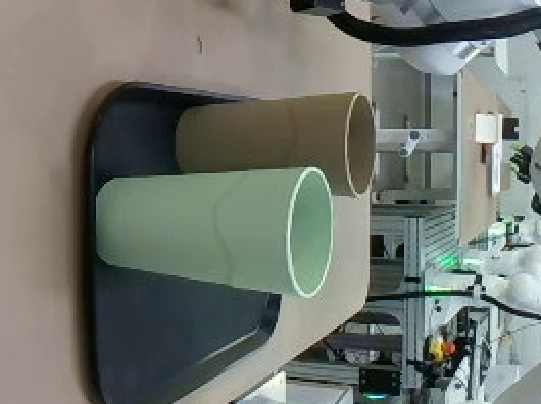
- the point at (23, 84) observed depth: 44.0cm.
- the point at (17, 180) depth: 44.7cm.
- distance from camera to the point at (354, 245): 113.8cm.
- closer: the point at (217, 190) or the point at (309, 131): The point at (217, 190).
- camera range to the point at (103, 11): 50.7cm.
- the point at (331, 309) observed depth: 104.2cm.
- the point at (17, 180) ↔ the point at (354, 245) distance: 75.3cm.
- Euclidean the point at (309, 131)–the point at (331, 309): 52.5cm.
